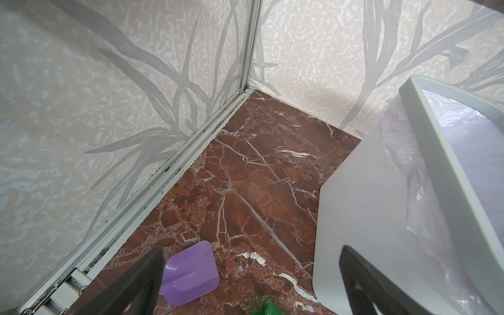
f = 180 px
Query: If the robot's rightward approach in the camera view was meant to end in line with the purple spatula @ (x=189, y=272), which error did it make, stopped short or overshot?
1. stopped short
2. overshot
Result: 2.
Query: Which of the image's two halves, left or right, should you print if you want the part of the white bin @ (x=363, y=193) out of the print?
1. right
2. left
Result: 2.
Query: Should a centred tool travel away from or towards the left side of the frame to grab the white bin @ (x=363, y=193)?
1. away from
2. towards
Result: 1.
